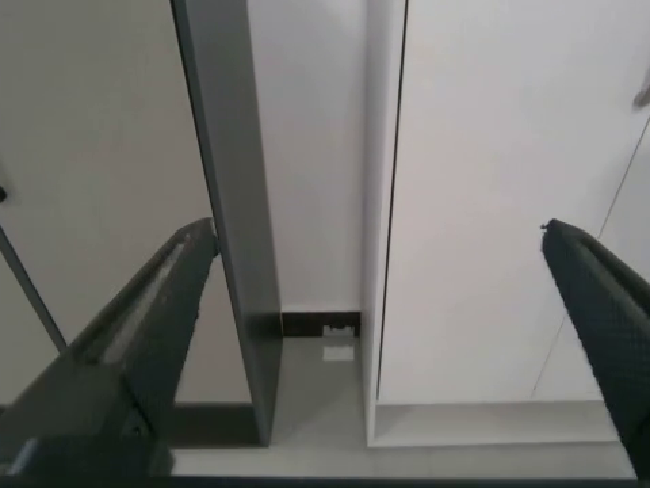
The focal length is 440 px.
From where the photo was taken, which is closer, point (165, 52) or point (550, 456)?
point (165, 52)

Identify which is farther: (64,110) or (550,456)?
(550,456)

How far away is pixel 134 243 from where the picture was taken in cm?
49.4

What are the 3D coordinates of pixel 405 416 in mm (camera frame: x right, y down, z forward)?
(139, 302, 766)

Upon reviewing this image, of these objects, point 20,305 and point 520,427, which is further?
point 520,427

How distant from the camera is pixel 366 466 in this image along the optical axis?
2.384 ft

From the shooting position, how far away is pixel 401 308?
1.810 ft

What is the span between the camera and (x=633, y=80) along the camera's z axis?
1.258ft

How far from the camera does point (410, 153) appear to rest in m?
0.43

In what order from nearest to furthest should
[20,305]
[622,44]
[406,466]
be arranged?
[622,44]
[20,305]
[406,466]

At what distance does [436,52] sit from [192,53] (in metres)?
0.20

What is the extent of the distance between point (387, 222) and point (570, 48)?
0.749 feet

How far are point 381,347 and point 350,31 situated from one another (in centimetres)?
43.3

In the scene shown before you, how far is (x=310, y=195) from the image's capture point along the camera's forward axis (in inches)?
29.82

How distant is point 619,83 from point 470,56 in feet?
0.46

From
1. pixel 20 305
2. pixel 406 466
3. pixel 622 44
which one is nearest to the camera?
pixel 622 44

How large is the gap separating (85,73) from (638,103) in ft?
1.61

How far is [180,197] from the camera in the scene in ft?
1.50

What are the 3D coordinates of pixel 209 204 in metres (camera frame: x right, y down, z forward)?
(-0.119, -0.041, 0.460)

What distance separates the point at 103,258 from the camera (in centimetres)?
50.8

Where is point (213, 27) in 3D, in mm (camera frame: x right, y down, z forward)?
(-108, -207, 432)

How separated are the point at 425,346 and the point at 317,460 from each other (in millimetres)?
306

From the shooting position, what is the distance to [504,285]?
0.53 meters
